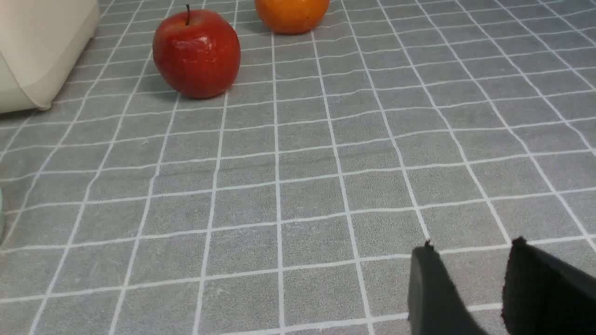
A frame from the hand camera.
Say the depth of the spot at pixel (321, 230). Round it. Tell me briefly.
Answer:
Its depth is about 29 centimeters.
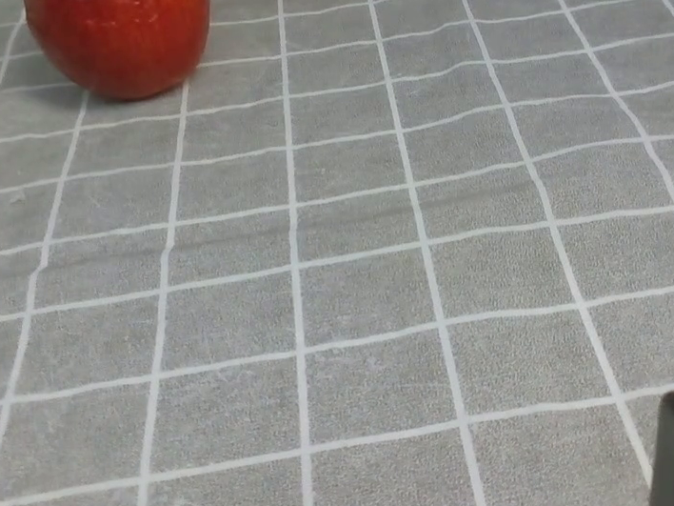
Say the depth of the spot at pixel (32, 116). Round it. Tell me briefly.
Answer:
Its depth is about 44 centimeters.
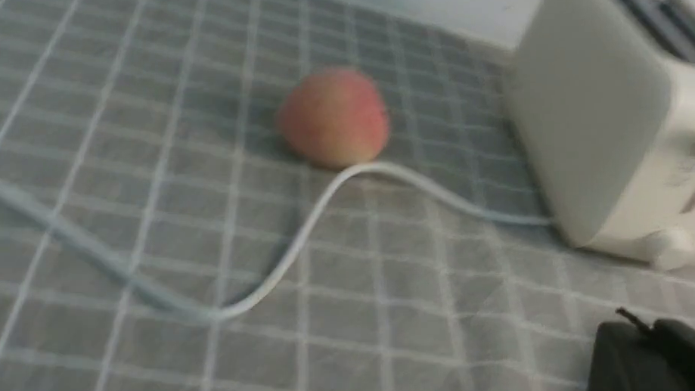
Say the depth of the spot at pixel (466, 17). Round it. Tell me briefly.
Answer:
Its depth is about 77 centimeters.
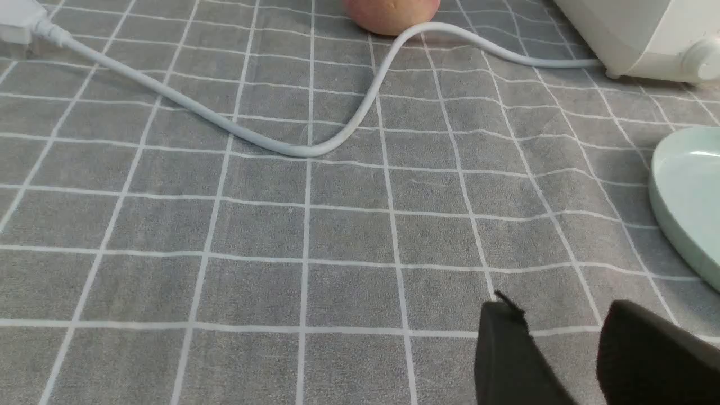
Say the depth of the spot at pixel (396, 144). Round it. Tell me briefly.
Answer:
Its depth is about 32 centimeters.
